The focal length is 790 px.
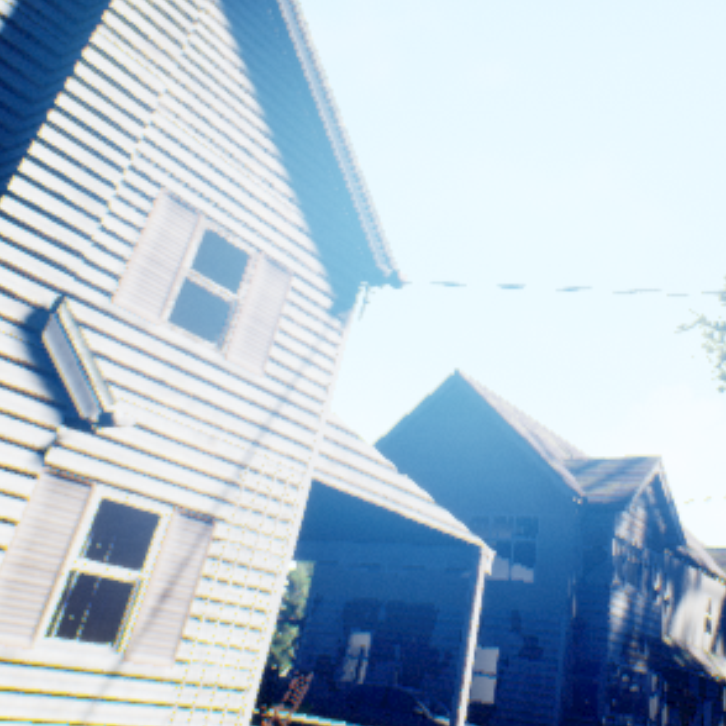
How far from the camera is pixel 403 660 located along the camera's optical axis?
91.4 feet

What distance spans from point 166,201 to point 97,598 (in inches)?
183

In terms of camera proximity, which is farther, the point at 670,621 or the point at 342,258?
the point at 670,621

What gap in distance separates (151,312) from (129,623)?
11.3 ft

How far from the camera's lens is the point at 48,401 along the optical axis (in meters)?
8.86

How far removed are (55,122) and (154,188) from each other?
1.76m

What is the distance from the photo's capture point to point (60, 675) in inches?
379

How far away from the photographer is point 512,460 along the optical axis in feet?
91.1

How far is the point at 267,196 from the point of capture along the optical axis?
11.9 meters

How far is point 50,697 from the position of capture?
31.4 ft

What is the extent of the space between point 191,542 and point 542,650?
17014 millimetres

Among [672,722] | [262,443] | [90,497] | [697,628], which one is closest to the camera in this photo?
[90,497]

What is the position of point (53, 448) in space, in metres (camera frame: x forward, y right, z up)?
(9.55, -3.18, -0.77)

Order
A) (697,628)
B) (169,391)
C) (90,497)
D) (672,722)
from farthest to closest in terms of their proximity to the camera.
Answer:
(697,628)
(672,722)
(169,391)
(90,497)

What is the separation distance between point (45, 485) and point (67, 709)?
2273mm

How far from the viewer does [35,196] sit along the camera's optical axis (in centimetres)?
874

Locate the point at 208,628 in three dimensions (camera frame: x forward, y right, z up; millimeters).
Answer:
(10972, -1723, -3058)

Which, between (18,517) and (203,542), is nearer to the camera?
(18,517)

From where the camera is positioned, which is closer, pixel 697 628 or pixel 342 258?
pixel 342 258

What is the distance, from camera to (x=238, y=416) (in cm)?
1138

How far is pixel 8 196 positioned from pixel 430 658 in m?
22.3

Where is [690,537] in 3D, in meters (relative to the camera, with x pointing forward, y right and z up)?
(39.78, 16.51, -8.58)

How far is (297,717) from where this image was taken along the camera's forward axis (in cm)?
1892
